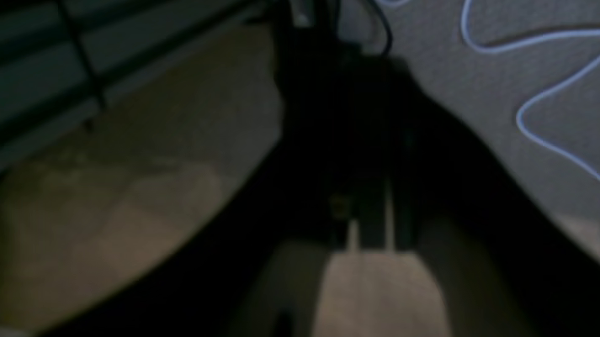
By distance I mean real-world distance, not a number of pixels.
Q1. What's the straight distance from the spot at pixel (200, 156) over to the spot at pixel (540, 133)? Tell me briefly.
A1. Around 54.9 cm, point to point.

Q2. What's the straight distance from the spot at pixel (119, 216) over to the spot at pixel (443, 65)? Tell me briefly.
A2. Around 68.5 cm, point to point.

Q3. What's the straight distance from the spot at pixel (253, 69) over to the spot at pixel (523, 150)? Tell me briefly.
A3. Around 41.7 cm, point to point.

Q4. For this photo, is the spot at pixel (253, 69) or the spot at pixel (119, 216) closer to the camera? Tell me briefly.
A4. That would be the spot at pixel (253, 69).

Q5. Depth-wise, how much farther is the spot at pixel (171, 119) than the spot at pixel (540, 133)? Tell me briefly.
A5. Roughly 19.2 cm farther from the camera.

Q6. The spot at pixel (523, 150) or the spot at pixel (200, 156), which one's closer? Tell me briefly.
A6. The spot at pixel (523, 150) is closest.

